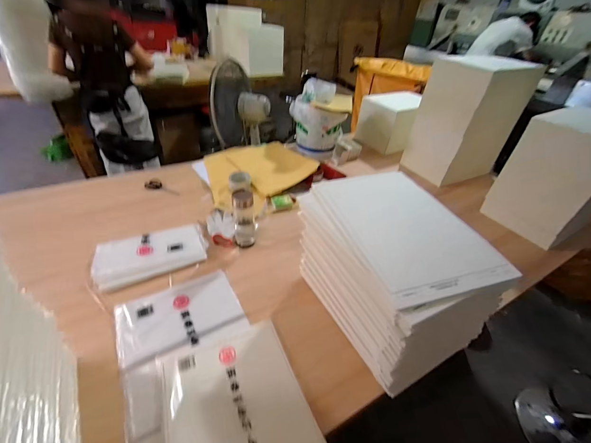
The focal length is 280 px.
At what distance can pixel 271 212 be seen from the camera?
108.3cm

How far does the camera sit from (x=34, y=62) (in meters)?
1.87

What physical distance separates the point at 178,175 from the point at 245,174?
32.5cm

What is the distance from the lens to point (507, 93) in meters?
1.26

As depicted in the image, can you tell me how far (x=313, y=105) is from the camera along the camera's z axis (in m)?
1.31

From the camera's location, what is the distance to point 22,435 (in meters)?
0.35

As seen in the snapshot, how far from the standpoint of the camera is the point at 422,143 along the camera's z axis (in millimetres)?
1286

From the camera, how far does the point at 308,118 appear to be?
4.387ft

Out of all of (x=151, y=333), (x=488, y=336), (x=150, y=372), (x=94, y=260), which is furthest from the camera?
(x=488, y=336)

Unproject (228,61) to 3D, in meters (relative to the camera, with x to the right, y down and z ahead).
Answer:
(-0.309, -0.740, 1.318)

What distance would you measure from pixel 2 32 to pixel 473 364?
3305 mm

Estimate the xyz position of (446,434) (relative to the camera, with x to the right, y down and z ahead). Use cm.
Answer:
(69.5, 98.2, 131.3)

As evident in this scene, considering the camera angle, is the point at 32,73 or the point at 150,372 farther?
the point at 32,73

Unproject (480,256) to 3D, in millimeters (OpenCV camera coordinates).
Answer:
(370, 70, 569)

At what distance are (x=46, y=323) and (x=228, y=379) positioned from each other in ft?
1.17

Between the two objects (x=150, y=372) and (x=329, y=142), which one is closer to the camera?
(x=150, y=372)

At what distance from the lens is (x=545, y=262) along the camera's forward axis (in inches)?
38.78

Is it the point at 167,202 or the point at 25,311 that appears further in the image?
the point at 167,202

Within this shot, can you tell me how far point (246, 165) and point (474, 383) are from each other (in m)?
1.48

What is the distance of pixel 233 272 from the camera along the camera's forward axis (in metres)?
0.85

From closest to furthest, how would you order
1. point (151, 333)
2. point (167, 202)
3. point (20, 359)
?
point (20, 359)
point (151, 333)
point (167, 202)

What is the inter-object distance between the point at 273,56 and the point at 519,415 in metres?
2.94

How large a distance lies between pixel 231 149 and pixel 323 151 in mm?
463
